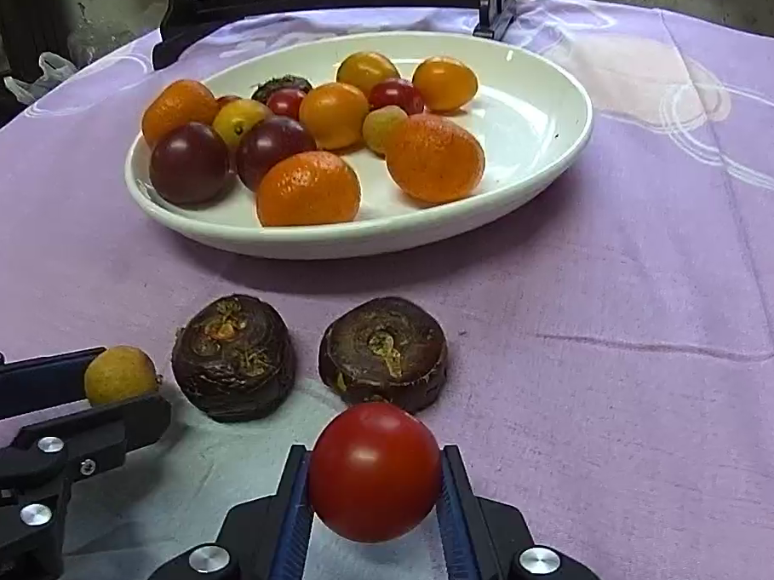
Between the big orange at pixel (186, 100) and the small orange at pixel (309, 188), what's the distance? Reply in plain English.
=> The small orange at pixel (309, 188) lies at a distance from the big orange at pixel (186, 100) of about 0.119 m.
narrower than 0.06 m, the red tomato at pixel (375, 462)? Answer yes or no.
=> yes
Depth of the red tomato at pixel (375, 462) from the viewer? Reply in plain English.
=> In this image, the depth of the red tomato at pixel (375, 462) is roughly 0.103 m.
